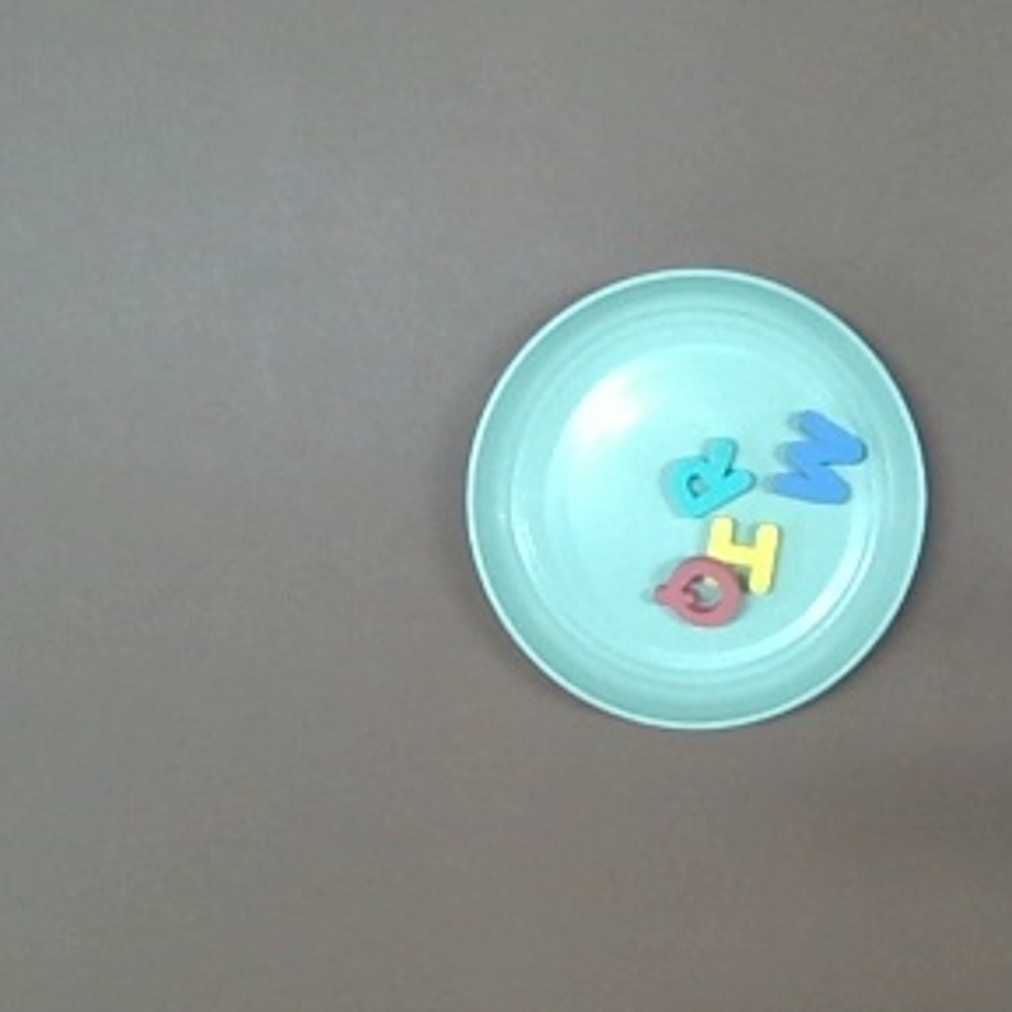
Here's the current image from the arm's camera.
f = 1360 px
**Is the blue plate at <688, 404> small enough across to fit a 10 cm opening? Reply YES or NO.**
NO

